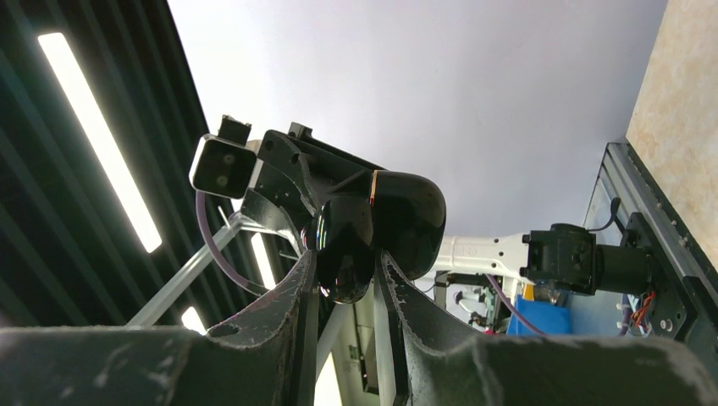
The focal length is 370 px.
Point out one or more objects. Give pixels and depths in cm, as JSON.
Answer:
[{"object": "glossy black case", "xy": [408, 212], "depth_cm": 13.6}]

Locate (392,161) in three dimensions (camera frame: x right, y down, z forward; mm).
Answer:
(77, -103, 851)

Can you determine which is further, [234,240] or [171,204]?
[234,240]

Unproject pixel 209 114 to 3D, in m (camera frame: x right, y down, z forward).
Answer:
(-0.385, -0.234, 0.938)

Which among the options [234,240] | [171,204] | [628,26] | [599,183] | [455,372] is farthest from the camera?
[234,240]

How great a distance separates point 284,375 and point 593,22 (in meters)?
0.74

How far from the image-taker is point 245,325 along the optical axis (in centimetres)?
7.4

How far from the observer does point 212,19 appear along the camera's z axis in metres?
0.79

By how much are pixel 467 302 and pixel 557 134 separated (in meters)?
3.40

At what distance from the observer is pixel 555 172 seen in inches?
29.60

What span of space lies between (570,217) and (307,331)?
84.8cm

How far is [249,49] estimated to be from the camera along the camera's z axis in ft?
2.64

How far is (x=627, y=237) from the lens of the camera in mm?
517

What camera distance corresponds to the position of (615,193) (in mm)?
627

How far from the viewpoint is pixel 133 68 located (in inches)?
79.51

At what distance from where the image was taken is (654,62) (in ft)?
1.74

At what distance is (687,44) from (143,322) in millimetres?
1052

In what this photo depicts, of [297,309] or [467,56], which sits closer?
[297,309]
